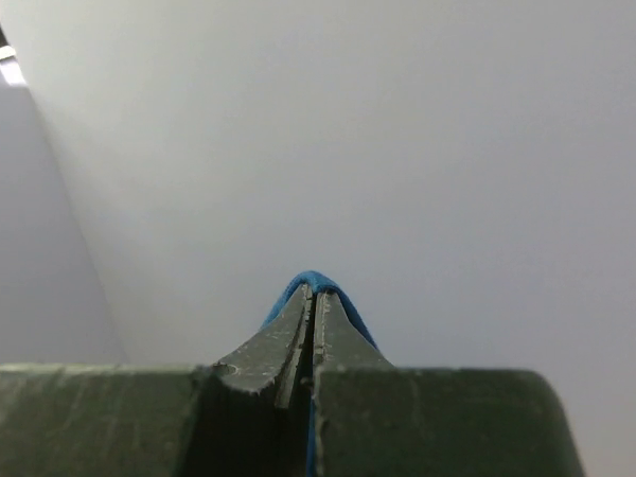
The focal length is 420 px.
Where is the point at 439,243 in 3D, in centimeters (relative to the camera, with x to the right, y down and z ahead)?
(17.0, 0.7, 57.7)

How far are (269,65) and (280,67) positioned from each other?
0.018m

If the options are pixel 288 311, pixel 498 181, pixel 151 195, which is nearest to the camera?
pixel 288 311

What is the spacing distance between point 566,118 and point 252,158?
44.0 centimetres

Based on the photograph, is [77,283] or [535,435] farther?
[77,283]

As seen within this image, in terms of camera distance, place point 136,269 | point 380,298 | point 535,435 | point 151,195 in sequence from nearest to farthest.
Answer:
point 535,435
point 380,298
point 151,195
point 136,269

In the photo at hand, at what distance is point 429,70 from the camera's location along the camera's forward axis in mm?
511

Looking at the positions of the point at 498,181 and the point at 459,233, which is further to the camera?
the point at 459,233

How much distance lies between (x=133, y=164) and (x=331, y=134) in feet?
1.385

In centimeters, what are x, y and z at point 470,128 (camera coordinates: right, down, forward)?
(18.9, -13.7, 51.1)

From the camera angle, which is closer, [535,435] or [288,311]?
[535,435]

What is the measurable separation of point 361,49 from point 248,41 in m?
0.177

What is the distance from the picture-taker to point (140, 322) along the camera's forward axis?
95.5 centimetres

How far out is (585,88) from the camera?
1.461 feet

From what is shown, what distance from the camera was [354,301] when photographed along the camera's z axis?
0.672 meters

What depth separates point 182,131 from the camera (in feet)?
2.360

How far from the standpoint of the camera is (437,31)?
1.618ft

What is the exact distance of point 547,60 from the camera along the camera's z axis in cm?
45.3

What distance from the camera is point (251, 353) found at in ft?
0.282

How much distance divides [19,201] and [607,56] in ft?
3.263

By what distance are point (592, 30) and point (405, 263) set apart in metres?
0.354

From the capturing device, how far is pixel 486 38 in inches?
18.62

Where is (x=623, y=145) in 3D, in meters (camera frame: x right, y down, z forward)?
(0.338, -0.103, 0.446)
